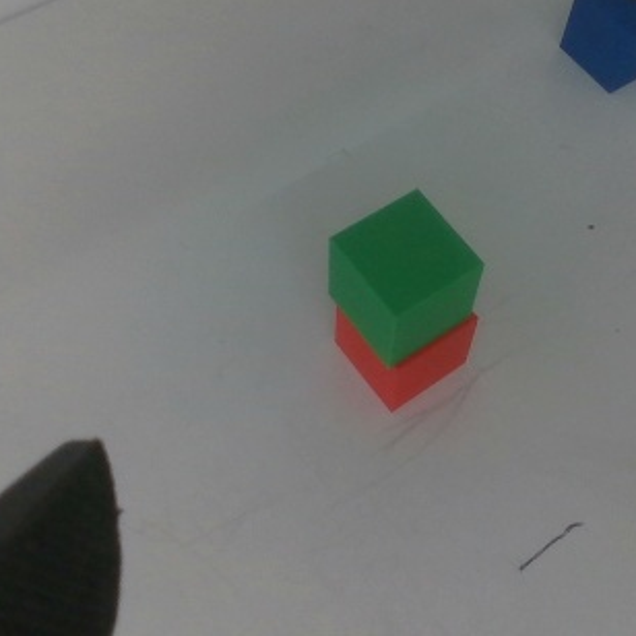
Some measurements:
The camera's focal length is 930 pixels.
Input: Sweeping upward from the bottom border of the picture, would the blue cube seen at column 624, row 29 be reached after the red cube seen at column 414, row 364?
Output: yes
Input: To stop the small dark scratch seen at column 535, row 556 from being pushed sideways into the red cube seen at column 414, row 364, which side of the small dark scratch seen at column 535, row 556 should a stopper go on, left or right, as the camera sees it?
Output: left
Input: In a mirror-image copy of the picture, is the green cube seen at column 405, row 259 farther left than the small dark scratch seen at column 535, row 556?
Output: no
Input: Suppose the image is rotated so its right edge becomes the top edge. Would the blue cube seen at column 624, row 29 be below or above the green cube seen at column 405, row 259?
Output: above
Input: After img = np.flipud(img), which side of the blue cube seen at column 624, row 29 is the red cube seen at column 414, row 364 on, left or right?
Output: left
